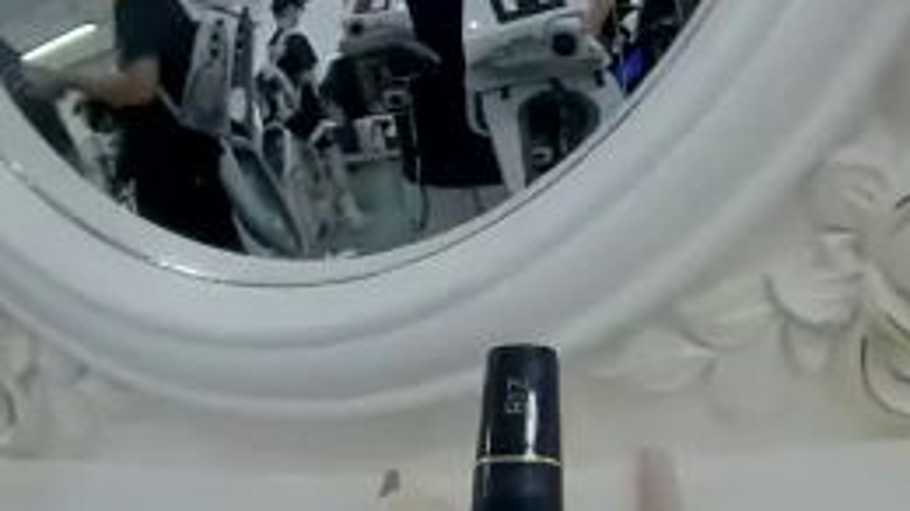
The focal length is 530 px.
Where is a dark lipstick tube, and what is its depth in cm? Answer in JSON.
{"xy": [516, 488], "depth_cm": 11.3}
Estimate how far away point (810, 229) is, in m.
0.18
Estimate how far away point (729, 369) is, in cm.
20.7
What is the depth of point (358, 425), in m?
0.23
